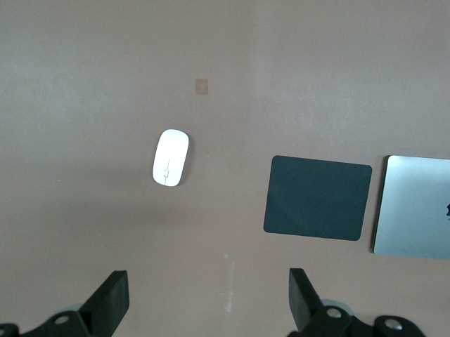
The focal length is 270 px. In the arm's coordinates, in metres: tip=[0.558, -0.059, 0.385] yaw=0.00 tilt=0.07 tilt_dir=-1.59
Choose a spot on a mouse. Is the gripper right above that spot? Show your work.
Mouse: at (172, 147)
Spot straight below the gripper: (222, 172)
Error right in the image ≈ -0.095 m
Error up in the image ≈ 0.055 m
Image right, in the arm's axes = (cos(yaw), sin(yaw)) = (cos(0.00), sin(0.00)) = (1.000, 0.000)
Image up, in the arm's axes = (-sin(yaw), cos(yaw)) = (0.000, 1.000)
Move = error right × image right + error up × image up = -0.095 × (1.000, 0.000) + 0.055 × (0.000, 1.000) = (-0.095, 0.055) m
New position = tip + move = (0.558, -0.059) + (-0.095, 0.055) = (0.463, -0.004) m
Distance to move = √((-0.095)² + 0.055²) = 0.110 m
Lined up (within 0.02 m)? 0.110 ≥ 0.02, so no
